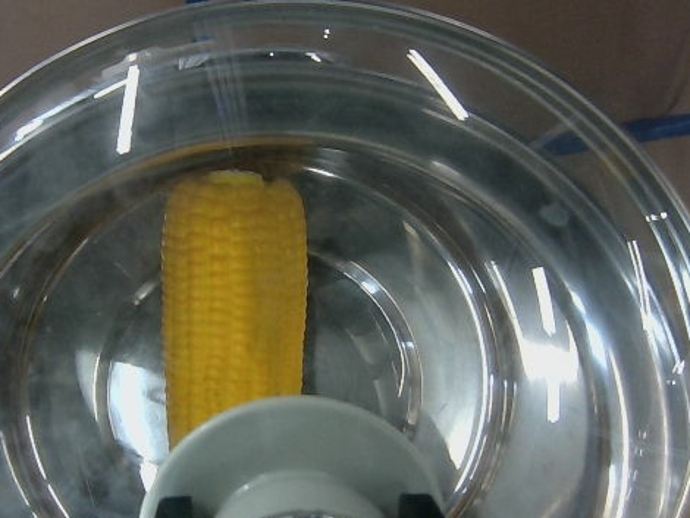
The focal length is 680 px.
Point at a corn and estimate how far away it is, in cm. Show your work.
Location: (229, 298)
Opposite edges: (162, 309), (306, 309)
Size in pixels = 306 − 162 = 144 px
True size ≈ 5.0 cm
Distance = focal length × true size ÷ size in pixels = 680 × 5.0 ÷ 144 = 23.6 cm
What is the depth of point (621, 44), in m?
0.30
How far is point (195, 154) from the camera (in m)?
0.20
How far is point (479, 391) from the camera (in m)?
0.28
